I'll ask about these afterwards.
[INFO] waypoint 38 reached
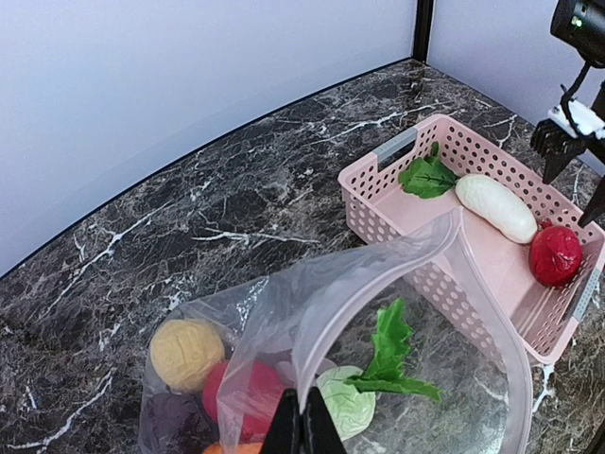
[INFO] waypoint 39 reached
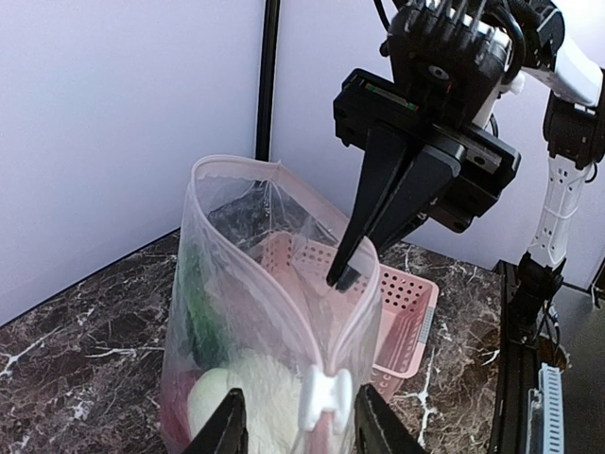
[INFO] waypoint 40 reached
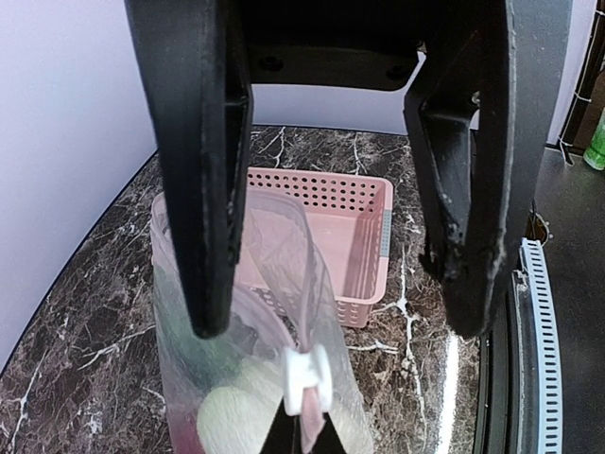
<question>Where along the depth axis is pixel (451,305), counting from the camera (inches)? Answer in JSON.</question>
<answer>{"value_in": 2.4}</answer>
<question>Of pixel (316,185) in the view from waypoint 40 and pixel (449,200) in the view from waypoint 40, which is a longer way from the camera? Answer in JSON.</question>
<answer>{"value": "pixel (316,185) in the view from waypoint 40"}</answer>
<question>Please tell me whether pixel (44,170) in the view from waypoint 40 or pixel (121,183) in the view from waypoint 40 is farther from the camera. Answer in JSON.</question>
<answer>{"value": "pixel (121,183) in the view from waypoint 40"}</answer>
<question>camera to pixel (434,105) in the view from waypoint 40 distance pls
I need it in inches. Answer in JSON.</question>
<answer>{"value_in": 3.2}</answer>
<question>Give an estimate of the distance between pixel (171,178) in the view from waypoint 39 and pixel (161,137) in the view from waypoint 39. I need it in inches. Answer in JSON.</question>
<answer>{"value_in": 3.9}</answer>
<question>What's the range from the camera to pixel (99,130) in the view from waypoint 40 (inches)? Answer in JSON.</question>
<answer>{"value_in": 23.2}</answer>
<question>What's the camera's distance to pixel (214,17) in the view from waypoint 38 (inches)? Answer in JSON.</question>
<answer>{"value_in": 16.8}</answer>
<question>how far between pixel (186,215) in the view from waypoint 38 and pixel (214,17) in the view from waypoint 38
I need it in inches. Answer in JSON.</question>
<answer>{"value_in": 12.4}</answer>
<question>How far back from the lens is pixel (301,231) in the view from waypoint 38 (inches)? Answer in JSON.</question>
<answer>{"value_in": 16.4}</answer>
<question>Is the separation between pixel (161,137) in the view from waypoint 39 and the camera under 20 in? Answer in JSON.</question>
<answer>{"value": false}</answer>
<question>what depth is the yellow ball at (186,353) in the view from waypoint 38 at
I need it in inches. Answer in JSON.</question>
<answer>{"value_in": 10.6}</answer>
